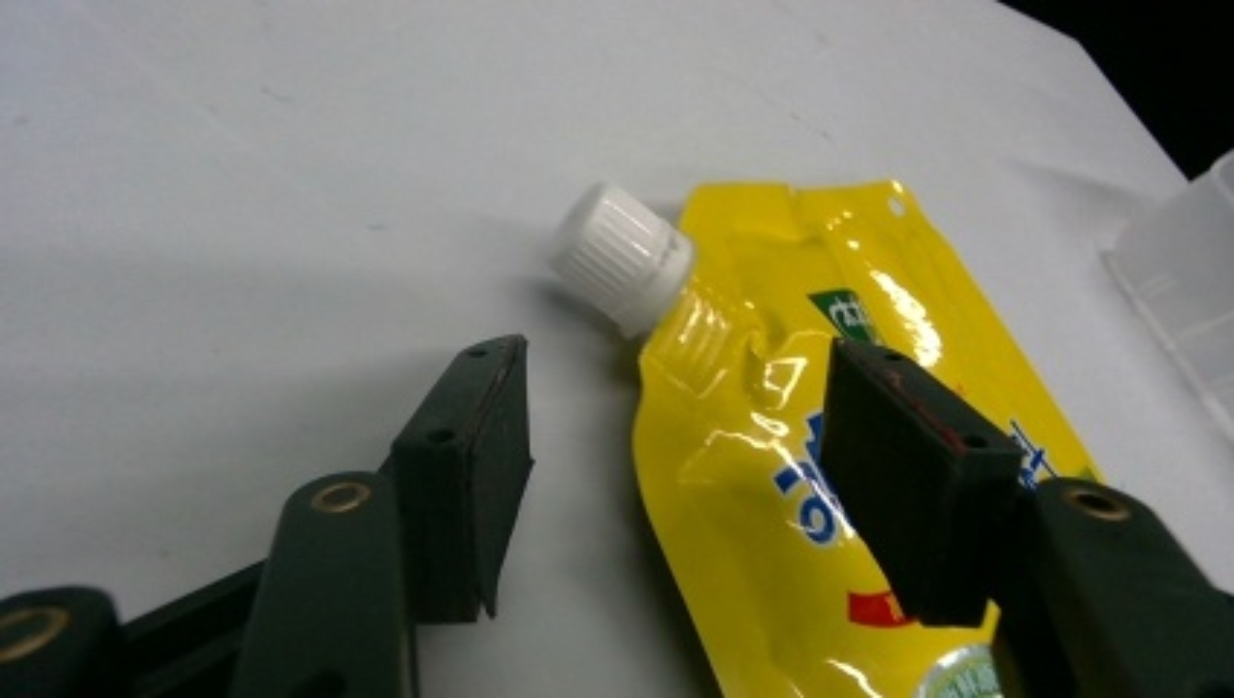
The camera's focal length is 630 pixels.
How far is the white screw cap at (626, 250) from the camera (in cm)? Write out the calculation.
Physical size ~ 2.0 cm
Edge pixels: (587, 298), (656, 216)
Size in the image = sqrt((656 - 587)**2 + (298 - 216)**2) = 107 px
Distance = focal length * physical size / size in the image = 630 * 2.0 / 107 = 11.8 cm
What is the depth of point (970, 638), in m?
0.095
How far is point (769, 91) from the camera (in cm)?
22.1
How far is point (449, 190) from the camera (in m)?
0.132
